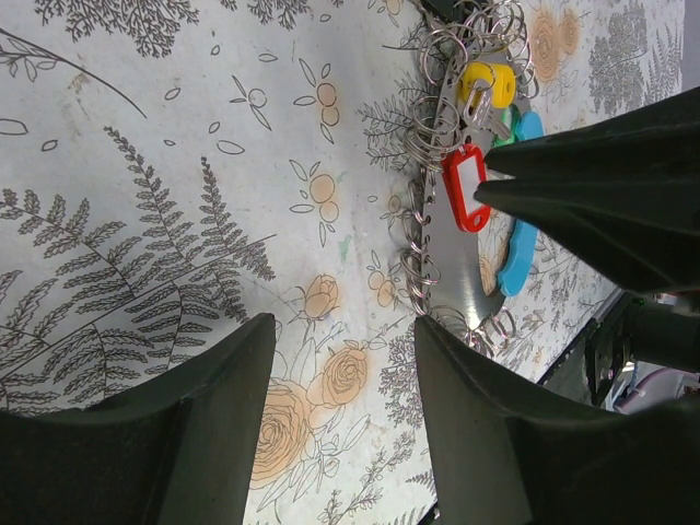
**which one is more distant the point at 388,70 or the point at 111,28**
the point at 388,70

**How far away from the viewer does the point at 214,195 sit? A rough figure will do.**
14 centimeters

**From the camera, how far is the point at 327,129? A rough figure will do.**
17 centimeters

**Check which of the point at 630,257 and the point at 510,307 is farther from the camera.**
the point at 510,307

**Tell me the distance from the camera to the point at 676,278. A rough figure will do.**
15 centimeters

